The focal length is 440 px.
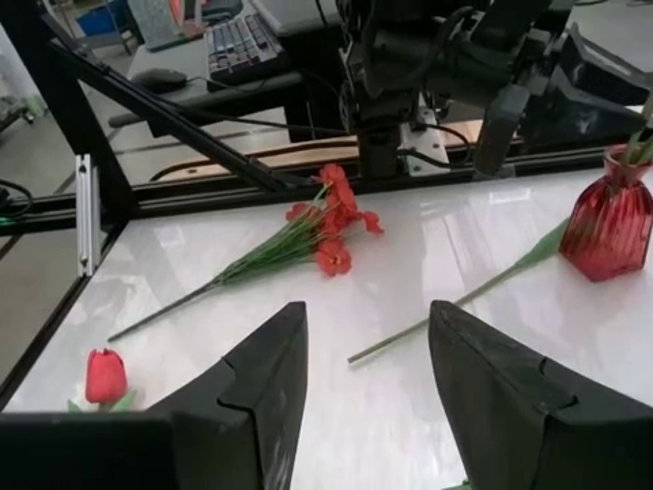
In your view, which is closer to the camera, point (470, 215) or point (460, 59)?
point (460, 59)

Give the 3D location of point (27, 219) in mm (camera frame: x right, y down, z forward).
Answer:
(-435, -37, 633)

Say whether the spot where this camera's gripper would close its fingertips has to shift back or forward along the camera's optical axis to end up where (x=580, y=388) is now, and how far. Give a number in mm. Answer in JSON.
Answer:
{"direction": "back", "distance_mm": 46}

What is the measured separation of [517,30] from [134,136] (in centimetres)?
70.0

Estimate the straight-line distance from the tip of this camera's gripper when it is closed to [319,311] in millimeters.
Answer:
317

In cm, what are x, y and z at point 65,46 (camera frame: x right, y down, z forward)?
(-27.9, -21.2, 46.6)

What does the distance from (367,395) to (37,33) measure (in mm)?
489

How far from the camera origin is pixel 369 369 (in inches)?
14.18

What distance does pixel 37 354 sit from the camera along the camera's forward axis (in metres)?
0.441

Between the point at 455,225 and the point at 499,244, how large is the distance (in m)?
0.055

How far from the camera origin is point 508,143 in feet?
0.937

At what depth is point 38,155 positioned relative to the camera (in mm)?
3042

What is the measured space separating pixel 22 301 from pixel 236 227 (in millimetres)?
1791

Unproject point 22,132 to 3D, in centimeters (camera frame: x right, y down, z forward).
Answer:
(-246.5, -91.0, 352.0)

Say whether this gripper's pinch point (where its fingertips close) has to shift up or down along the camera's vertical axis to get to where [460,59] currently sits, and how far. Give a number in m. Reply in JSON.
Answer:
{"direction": "up", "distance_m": 0.146}

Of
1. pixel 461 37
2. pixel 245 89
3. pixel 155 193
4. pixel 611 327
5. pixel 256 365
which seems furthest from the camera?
pixel 245 89

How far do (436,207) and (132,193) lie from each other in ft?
1.315

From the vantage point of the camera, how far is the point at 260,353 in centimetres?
7.5

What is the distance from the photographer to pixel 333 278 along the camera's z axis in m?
0.455

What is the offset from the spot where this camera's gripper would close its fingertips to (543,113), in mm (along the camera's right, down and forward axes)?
(141, -111, 196)

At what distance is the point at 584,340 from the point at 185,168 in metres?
0.586

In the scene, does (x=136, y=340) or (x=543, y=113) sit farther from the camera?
(x=136, y=340)

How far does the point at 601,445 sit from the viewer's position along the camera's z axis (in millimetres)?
47

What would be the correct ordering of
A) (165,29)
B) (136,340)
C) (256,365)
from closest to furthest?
(256,365) → (136,340) → (165,29)

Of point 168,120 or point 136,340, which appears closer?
point 136,340

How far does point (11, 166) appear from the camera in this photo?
2.971 meters

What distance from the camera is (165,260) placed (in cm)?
52.8
